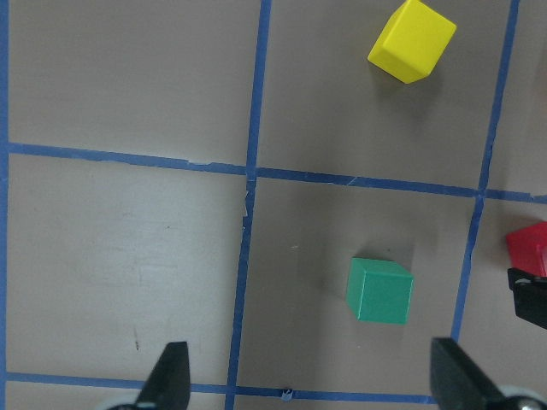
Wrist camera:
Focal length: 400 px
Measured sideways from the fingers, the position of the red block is 23.9 cm to the right.
